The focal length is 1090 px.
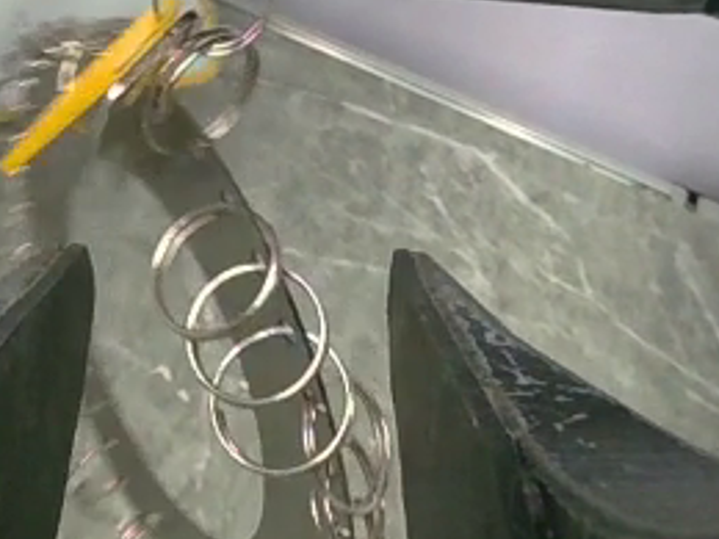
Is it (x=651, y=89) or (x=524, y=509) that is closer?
(x=524, y=509)

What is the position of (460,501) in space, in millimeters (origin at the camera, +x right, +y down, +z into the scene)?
(8, 19, 93)

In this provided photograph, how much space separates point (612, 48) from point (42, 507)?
64.3 cm

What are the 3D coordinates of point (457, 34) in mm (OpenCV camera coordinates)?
(67, -162, 739)

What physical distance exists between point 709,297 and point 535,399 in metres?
0.593

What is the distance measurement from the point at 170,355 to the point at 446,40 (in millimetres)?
333

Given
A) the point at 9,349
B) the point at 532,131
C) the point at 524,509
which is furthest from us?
the point at 532,131

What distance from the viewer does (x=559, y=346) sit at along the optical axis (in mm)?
603

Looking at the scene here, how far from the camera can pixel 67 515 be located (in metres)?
0.471

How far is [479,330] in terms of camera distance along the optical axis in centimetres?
11.3

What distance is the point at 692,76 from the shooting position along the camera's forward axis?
0.706 m

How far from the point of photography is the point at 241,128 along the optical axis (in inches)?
25.36

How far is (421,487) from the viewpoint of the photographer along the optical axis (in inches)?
4.58

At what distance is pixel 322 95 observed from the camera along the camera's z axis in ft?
2.233

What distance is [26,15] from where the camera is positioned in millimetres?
575

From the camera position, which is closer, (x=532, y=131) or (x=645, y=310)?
(x=645, y=310)

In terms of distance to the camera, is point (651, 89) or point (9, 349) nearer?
point (9, 349)

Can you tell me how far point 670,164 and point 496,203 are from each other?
16.9 cm

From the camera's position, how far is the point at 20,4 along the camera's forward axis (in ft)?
1.881

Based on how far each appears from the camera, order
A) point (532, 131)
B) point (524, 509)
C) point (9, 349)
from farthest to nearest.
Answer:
point (532, 131), point (9, 349), point (524, 509)

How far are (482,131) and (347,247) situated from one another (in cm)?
14.7

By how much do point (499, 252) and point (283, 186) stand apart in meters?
0.130

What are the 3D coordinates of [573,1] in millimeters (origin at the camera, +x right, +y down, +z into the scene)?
(32, -40, 160)
